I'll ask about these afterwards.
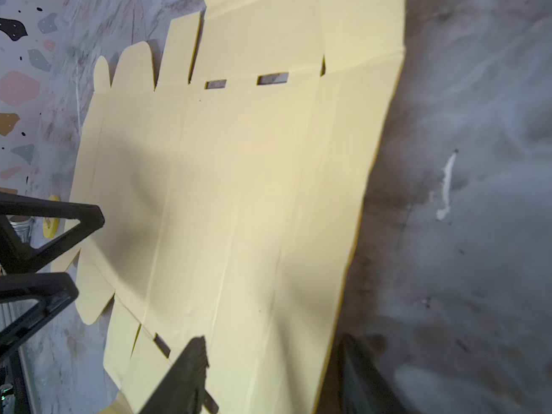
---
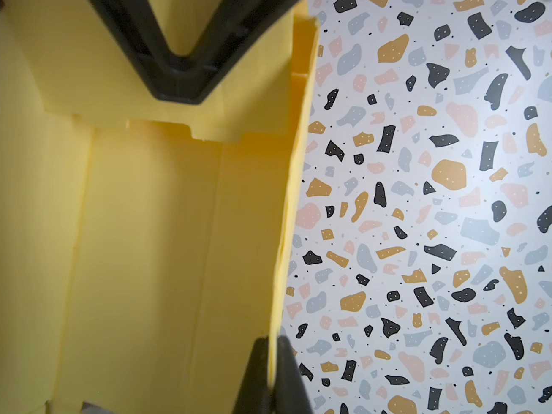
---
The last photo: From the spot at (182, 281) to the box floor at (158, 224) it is 28 mm.
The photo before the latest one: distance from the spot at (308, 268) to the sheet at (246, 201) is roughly 42 mm
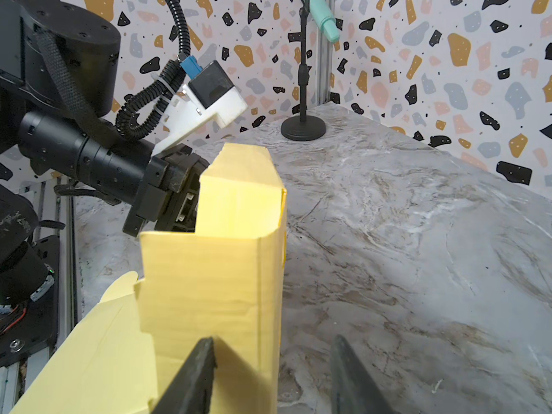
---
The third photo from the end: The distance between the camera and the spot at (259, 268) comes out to 121 mm.
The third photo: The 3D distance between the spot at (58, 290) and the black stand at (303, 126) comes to 567 mm.
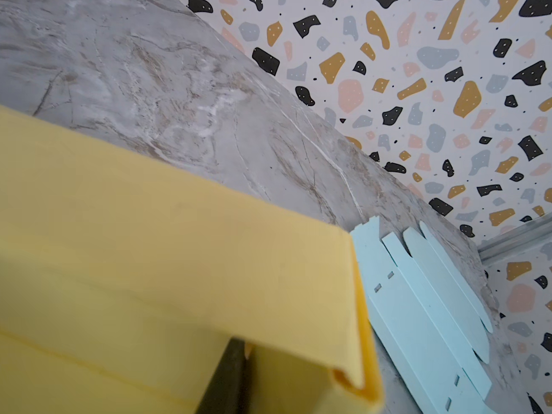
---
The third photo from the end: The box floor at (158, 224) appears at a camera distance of 136 mm.
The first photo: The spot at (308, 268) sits 105 mm from the camera.
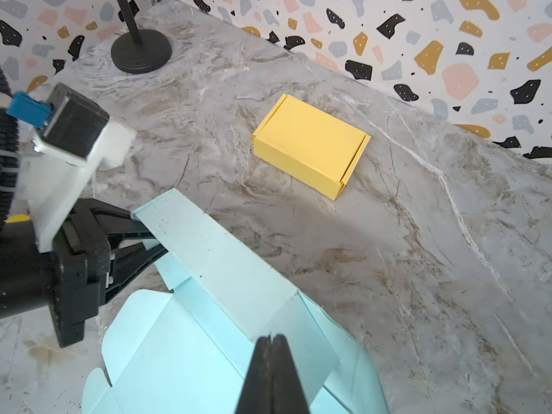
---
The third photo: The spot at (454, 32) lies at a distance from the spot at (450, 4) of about 47 mm.
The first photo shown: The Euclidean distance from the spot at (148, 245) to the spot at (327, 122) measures 138 mm.
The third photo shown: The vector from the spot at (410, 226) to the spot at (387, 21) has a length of 469 mm.
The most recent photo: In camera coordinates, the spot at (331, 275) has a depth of 386 mm.
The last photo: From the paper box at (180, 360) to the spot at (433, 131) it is 507 mm.
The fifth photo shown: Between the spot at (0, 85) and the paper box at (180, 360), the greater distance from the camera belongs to the paper box at (180, 360).
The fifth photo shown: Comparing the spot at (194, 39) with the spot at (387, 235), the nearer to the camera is the spot at (387, 235).
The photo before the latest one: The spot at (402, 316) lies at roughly 398 mm from the camera.
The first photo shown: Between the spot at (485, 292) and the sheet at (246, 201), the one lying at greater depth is the sheet at (246, 201).
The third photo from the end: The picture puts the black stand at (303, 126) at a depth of 708 mm.
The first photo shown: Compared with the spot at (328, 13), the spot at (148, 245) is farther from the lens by 83 mm.
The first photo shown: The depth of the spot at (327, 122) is 105 mm.
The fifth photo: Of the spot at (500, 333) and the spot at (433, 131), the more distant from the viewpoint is the spot at (433, 131).
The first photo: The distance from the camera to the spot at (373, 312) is 96 mm.
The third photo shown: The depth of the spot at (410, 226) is 456 mm.
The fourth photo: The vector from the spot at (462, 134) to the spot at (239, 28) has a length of 470 mm.
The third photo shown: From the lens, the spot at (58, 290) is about 397 mm away.
